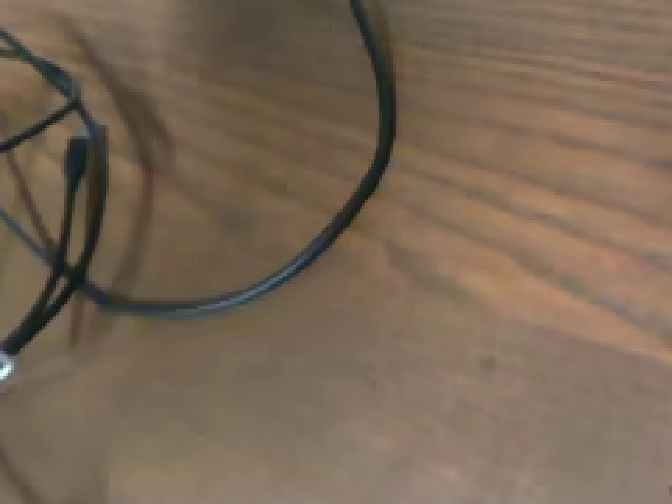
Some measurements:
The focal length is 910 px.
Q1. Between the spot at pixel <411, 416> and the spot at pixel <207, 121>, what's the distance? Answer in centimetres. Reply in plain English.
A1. The actual distance between the spot at pixel <411, 416> and the spot at pixel <207, 121> is close to 16.0 cm.

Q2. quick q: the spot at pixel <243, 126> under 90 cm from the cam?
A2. Yes.

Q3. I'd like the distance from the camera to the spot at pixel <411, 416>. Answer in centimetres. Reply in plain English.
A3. The spot at pixel <411, 416> has a depth from the camera of 29.6 cm.

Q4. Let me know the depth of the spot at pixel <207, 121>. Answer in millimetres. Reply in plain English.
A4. The depth of the spot at pixel <207, 121> is 385 mm.

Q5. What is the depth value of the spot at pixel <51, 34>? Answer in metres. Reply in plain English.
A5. In this image, the depth of the spot at pixel <51, 34> is roughly 0.460 m.

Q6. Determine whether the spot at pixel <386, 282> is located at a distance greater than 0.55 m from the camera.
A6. No.

